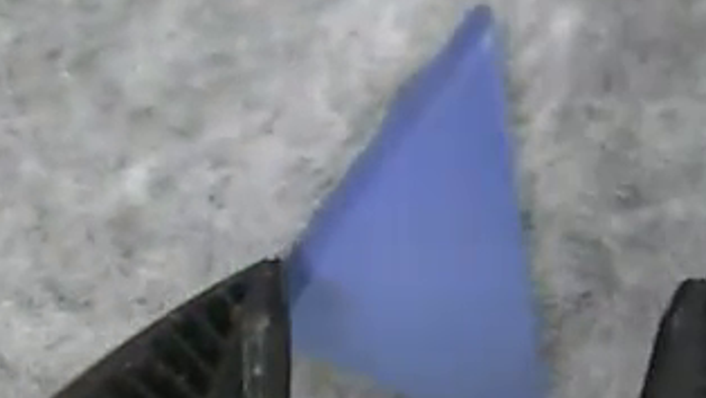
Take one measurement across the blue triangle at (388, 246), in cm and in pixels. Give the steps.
True size ≈ 2.9 cm
Opposite edges: (289, 260), (521, 228)
Apparent size = √((521 − 289)² + (260 − 228)²) = 234 px
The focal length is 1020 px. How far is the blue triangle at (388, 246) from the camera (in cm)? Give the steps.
Distance = focal length × true size / apparent size = 1020 × 2.9 / 234 = 12.6 cm
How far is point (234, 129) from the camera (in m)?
0.13
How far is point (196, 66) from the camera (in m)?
0.12
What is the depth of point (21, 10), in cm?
11.8
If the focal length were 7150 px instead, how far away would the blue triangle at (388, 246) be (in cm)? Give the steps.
Distance = focal length × true size / apparent size = 7150 × 2.9 / 234 = 88.6 cm
